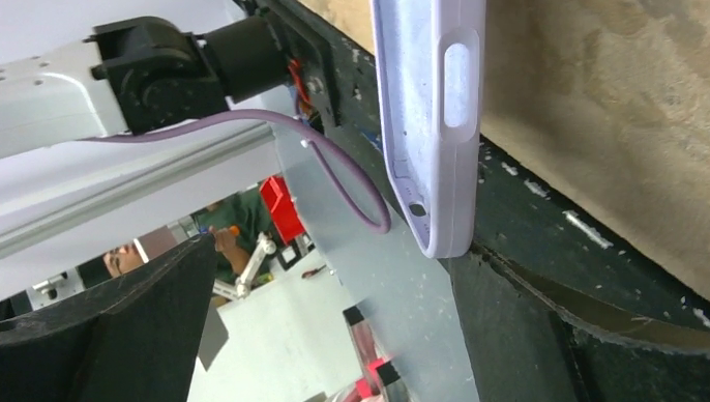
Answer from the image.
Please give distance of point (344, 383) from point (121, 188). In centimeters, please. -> 212.6 cm
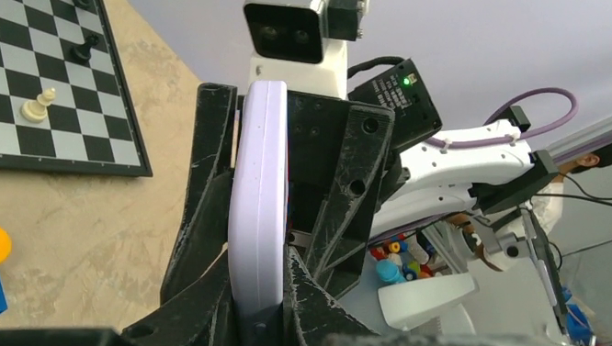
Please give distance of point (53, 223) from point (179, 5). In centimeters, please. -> 46.1 cm
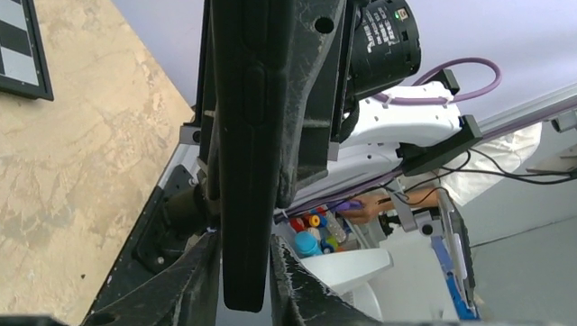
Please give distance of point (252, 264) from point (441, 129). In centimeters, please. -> 38.2 cm
